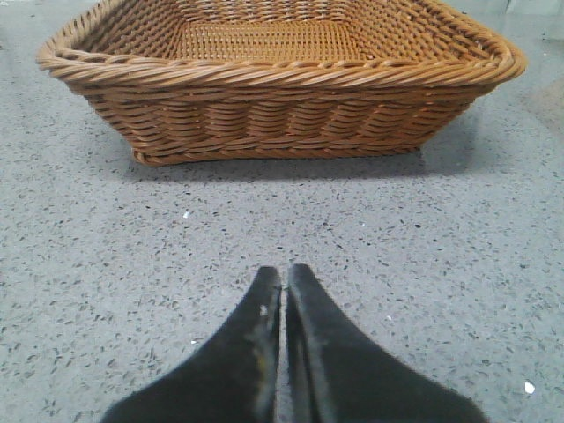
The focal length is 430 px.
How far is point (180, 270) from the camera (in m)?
0.18
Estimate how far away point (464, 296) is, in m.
0.18
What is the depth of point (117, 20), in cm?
30.4
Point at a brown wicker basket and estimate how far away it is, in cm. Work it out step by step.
Pixel: (282, 75)
Edge pixels: (65, 83), (501, 83)
Span in the image = 501 − 65 = 436 px
Actual span ≈ 20.7 cm
Distance from the camera = focal length × actual span ÷ span in the image = 430 × 20.7 ÷ 436 = 20.4 cm
